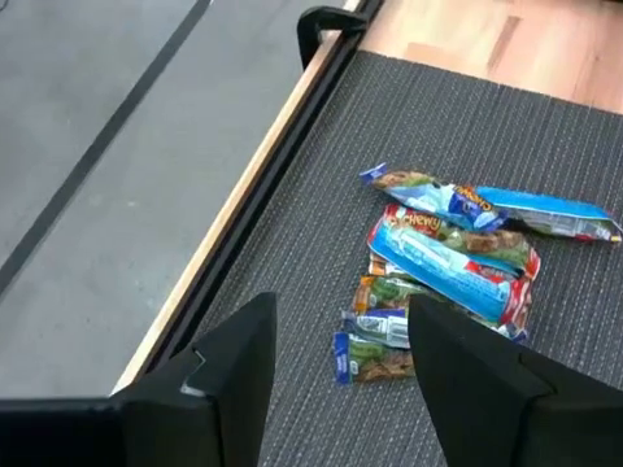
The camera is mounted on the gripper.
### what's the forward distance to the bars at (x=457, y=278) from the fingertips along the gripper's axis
About 18.8 centimetres.

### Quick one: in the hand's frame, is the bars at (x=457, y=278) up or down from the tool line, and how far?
Down: 8.0 centimetres.

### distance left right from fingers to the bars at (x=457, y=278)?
Right: 10.3 centimetres.

